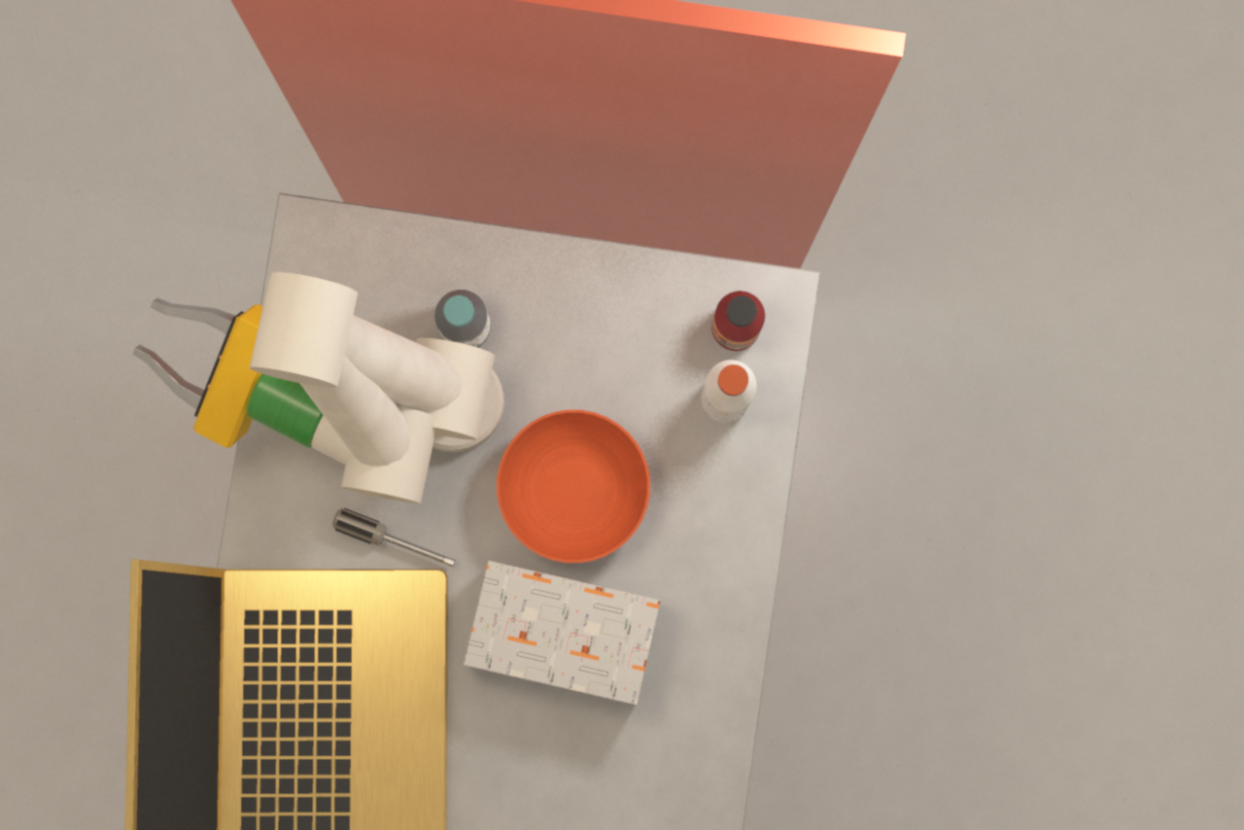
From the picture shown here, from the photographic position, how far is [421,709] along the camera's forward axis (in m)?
2.352

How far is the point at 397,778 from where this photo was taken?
7.691 ft

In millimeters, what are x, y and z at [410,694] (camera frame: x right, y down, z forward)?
(-217, 287, 2354)

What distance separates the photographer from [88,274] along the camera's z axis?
3.345 meters

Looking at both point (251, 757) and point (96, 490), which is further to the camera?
point (96, 490)

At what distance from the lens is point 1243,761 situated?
3.278 m

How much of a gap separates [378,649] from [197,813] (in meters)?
0.244

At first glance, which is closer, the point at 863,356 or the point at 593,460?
the point at 593,460

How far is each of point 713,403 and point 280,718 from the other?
549 millimetres

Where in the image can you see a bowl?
(573, 486)

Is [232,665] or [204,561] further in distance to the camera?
[204,561]

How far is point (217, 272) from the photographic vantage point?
3.347 m

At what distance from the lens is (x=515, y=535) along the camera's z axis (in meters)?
2.337

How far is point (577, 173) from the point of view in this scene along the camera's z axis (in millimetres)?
2599

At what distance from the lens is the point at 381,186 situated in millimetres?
2838

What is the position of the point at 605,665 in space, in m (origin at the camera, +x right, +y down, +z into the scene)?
(-0.016, 0.251, 2.305)

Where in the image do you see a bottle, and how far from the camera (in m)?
(463, 318), 2.299 m

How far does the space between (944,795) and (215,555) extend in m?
1.099

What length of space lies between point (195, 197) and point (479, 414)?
4.046 ft
